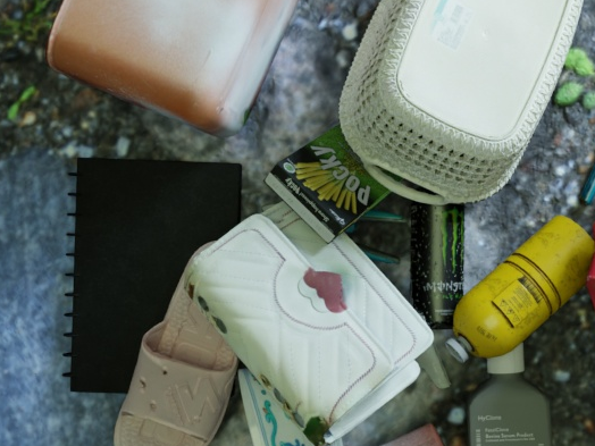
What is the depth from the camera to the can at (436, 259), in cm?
101.4
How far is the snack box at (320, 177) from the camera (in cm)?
97.0
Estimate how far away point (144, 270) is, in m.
1.022
